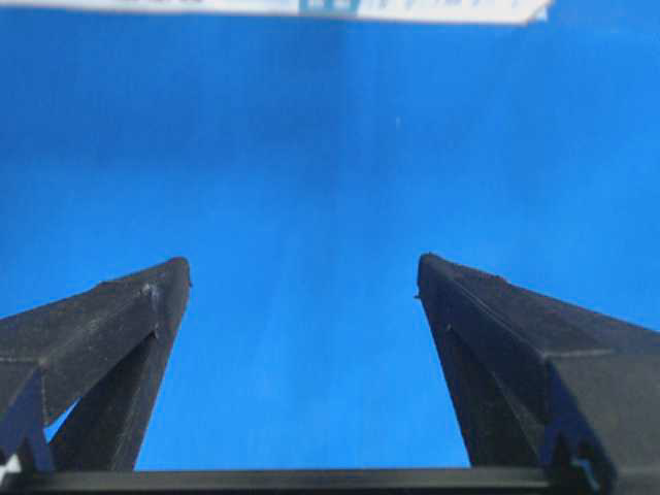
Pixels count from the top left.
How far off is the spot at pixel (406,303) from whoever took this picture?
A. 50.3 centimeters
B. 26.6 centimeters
B
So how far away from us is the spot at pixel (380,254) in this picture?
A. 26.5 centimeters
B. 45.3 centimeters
A
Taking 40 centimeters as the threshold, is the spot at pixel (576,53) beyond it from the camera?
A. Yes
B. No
B
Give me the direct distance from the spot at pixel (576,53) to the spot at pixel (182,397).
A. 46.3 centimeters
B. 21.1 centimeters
B
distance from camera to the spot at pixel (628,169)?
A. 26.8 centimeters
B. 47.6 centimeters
A
